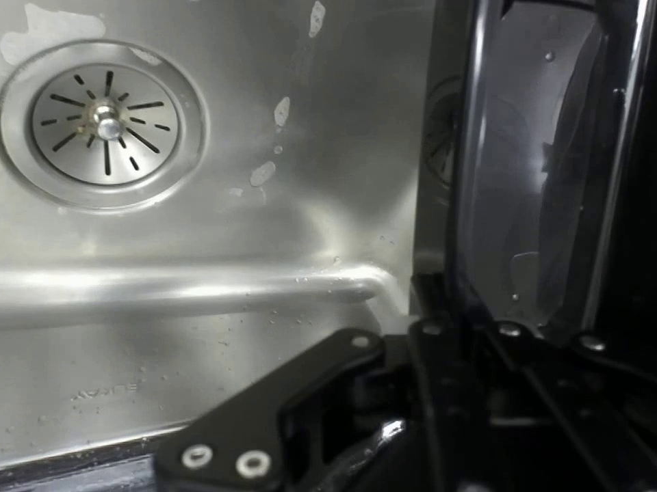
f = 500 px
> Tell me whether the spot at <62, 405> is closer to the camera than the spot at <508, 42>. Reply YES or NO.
NO
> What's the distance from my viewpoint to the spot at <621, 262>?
The spot at <621, 262> sits about 18.3 centimetres away.
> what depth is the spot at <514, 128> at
Around 17.0 centimetres.
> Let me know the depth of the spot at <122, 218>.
It's about 35.3 centimetres away.
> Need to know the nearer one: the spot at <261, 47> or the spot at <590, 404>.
Going with the spot at <590, 404>.
